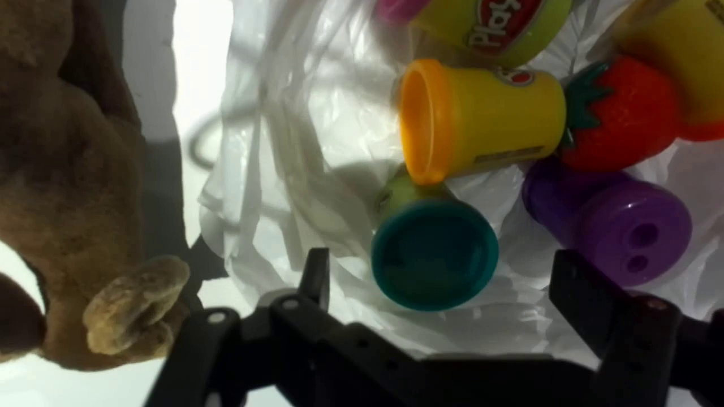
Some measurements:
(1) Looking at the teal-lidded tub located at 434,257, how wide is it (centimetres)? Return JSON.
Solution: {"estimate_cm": 5.0}
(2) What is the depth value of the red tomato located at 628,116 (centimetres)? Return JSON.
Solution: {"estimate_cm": 15.2}
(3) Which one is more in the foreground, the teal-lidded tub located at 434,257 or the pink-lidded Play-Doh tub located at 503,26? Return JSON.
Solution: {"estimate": "pink-lidded Play-Doh tub"}
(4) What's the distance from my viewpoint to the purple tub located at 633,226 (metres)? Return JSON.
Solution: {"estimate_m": 0.158}
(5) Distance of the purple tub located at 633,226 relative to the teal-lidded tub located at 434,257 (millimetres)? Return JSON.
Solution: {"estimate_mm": 76}
